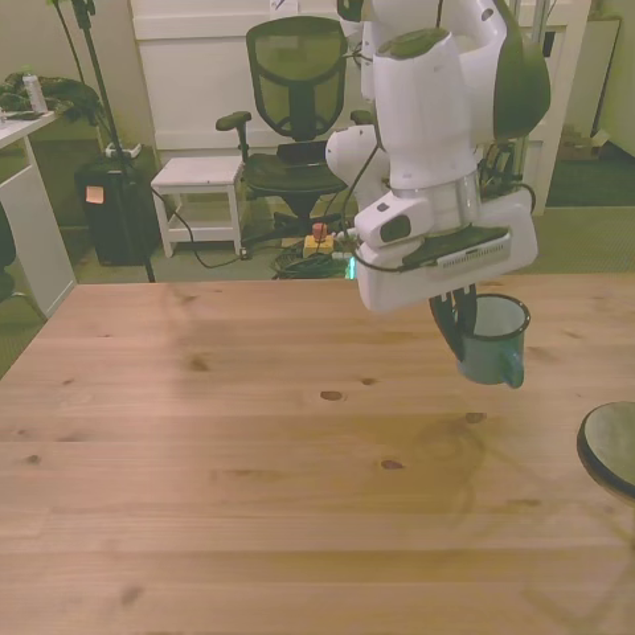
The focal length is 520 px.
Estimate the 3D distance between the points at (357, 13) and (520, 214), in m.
0.50
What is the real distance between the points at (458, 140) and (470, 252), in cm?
12.4
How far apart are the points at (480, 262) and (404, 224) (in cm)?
11.1
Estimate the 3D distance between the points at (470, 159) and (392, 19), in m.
0.30
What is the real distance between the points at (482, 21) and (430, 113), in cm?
21.0
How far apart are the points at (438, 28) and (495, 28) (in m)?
0.12
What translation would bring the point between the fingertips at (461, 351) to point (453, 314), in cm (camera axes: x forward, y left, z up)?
-3.6, 2.0, 4.5
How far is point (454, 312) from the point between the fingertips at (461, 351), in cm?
6.1
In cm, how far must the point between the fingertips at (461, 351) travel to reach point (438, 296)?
8.9
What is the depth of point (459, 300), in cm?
58.8
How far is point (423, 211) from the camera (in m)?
0.51
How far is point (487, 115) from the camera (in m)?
0.54
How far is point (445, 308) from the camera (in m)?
0.59
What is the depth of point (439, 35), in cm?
46.7
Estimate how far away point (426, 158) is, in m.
0.49
